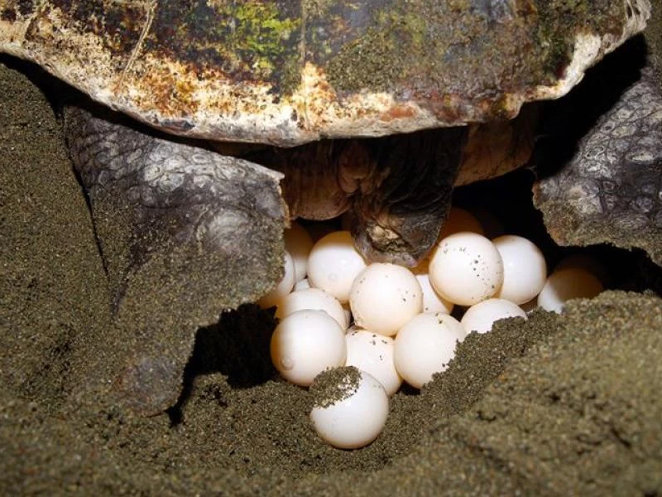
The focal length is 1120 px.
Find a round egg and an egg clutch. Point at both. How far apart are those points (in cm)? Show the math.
Round egg: at (348, 407), depth ≈ 55.2 cm
Egg clutch: at (399, 315), depth ≈ 59.8 cm
Gap across the image ≈ 5.0 cm
Depth gap = 59.8 − 55.2 = 4.6 cm
Total distance = √(gap across the image² + depth gap²) = √(5.0² + 4.6²) = 6.8 cm
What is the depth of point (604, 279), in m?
0.621
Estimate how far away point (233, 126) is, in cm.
52.6
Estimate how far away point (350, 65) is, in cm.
51.3
